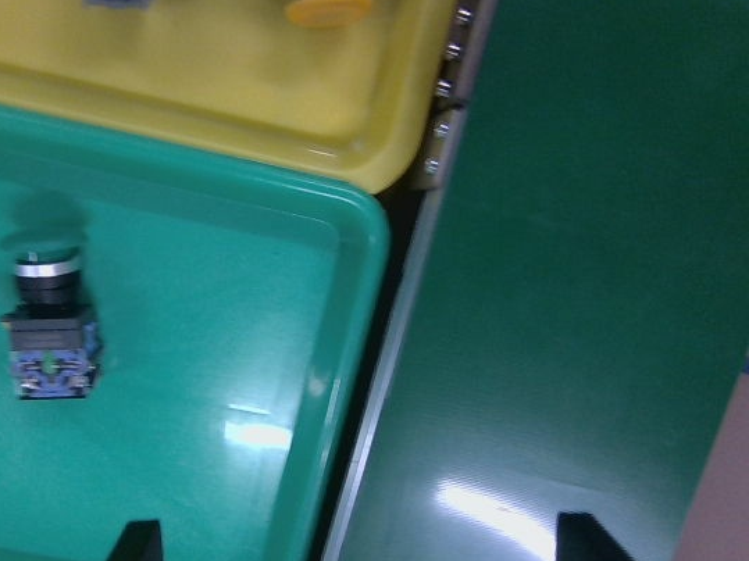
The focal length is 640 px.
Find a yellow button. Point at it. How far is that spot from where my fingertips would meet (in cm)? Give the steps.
Where the fingertips would meet: pixel (355, 535), depth ≈ 16.0 cm
Yellow button: pixel (330, 6), depth ≈ 28.2 cm
Ahead = object depth − fingertip depth = 28.2 − 16.0 = 12.2 cm
Right of the fingertips ≈ -0.3 cm
Down from the fingertips ≈ -18.7 cm
Straight-line distance = √(ahead² + right² + down²) = √(12.2² + (-0.3)² + (-18.7)²) = 22.3 cm
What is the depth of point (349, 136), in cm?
31.8
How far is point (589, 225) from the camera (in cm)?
26.6
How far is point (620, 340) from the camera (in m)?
0.275
